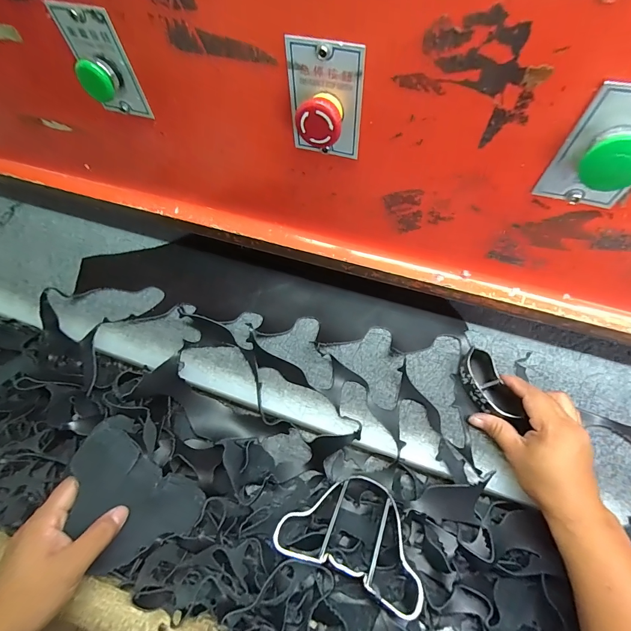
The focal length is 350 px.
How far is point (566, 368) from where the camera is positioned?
0.424 metres

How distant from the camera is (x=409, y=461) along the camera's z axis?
1.264 feet

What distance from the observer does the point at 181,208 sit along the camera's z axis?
18.27 inches

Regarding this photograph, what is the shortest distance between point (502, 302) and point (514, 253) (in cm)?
6.1

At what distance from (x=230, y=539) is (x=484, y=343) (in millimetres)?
364

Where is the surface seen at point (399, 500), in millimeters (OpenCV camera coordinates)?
(90, 199, 378)

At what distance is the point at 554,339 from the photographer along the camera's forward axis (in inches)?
17.41

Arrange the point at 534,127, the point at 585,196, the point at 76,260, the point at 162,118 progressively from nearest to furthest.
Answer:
the point at 534,127 → the point at 585,196 → the point at 162,118 → the point at 76,260

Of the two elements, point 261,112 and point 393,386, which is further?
point 393,386

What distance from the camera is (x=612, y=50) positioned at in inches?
7.97

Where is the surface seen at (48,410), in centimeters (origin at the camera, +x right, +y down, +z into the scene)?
(-31.6, 11.2, 41.5)

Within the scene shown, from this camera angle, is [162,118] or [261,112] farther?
[162,118]

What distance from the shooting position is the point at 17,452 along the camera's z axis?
38.8 cm

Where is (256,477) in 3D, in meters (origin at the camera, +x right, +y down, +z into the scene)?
(-0.067, 0.184, 0.398)

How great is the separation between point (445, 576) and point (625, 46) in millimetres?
440

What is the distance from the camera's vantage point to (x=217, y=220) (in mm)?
457

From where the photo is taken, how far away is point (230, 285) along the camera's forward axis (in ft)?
1.591

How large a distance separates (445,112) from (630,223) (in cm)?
18.2

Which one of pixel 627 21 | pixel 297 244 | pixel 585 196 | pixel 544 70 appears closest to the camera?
pixel 627 21

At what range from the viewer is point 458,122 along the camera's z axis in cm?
26.6

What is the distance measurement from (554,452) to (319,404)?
236mm

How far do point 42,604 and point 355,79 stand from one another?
46.5 cm

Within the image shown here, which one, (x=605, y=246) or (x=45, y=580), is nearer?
(x=45, y=580)
